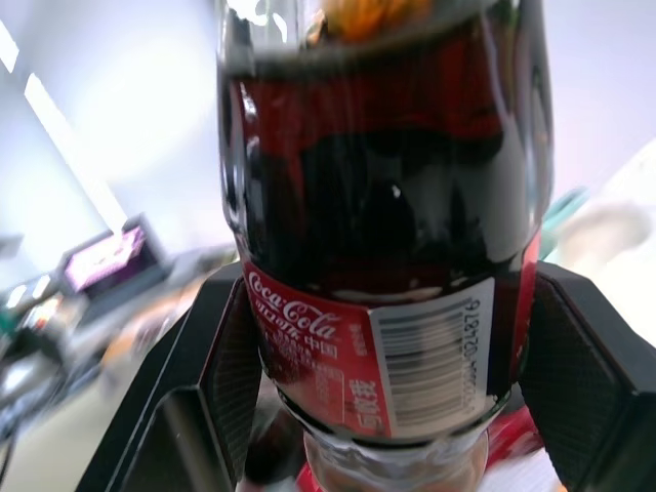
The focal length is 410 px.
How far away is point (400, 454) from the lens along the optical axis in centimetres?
6.8

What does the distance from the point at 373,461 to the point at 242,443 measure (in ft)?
0.076

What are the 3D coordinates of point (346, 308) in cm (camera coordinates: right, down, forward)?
(0.3, 0.8, 5.5)

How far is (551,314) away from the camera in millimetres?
69

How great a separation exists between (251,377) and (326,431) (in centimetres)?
1.6

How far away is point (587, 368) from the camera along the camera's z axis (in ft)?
0.203

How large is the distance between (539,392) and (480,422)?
0.043 feet

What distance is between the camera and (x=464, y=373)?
0.201 feet

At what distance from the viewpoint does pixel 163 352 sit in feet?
0.202

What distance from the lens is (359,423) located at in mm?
65

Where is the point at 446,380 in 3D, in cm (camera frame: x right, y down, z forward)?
(1.8, 2.0, 6.0)

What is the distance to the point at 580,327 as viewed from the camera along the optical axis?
64 mm

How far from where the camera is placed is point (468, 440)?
2.84 inches

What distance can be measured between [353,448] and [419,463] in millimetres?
12

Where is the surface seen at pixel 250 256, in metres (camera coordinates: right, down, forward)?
(-0.011, 0.002, 0.061)

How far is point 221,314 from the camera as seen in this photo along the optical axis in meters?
0.067

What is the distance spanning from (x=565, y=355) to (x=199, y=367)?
0.192ft
